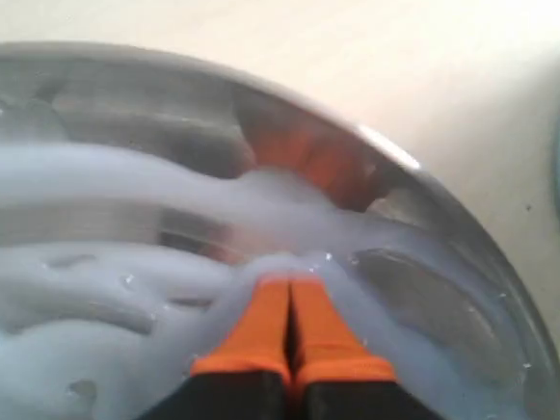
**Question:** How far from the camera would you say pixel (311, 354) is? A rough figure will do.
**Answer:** 0.08 meters

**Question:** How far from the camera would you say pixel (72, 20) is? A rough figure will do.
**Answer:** 0.11 meters

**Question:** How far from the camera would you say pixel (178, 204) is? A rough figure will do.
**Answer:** 0.12 meters

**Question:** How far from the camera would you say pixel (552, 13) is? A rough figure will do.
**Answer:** 0.13 meters

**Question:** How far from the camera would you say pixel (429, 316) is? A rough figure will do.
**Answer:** 0.13 meters

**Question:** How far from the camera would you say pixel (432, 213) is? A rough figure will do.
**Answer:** 0.13 meters

